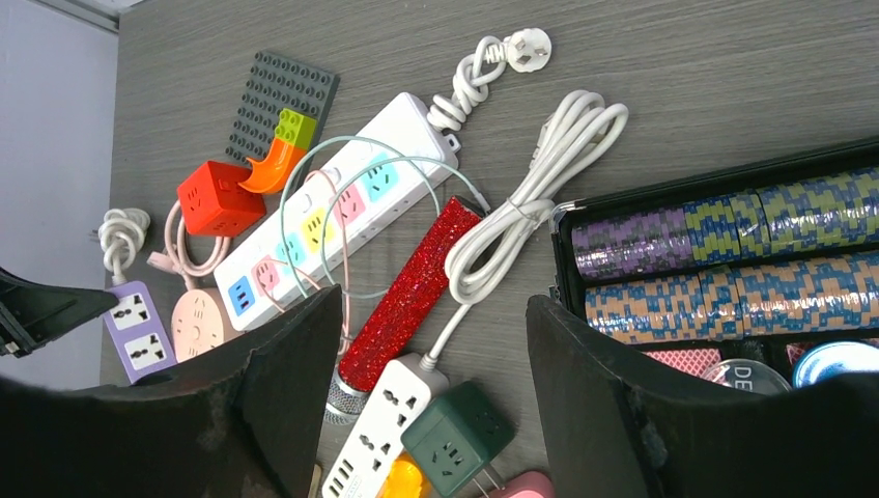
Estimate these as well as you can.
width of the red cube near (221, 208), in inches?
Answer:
2.7 in
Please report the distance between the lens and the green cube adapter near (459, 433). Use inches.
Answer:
12.4 in
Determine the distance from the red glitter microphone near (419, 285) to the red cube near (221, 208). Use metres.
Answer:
0.236 m
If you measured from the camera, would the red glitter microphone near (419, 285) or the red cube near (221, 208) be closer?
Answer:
the red glitter microphone
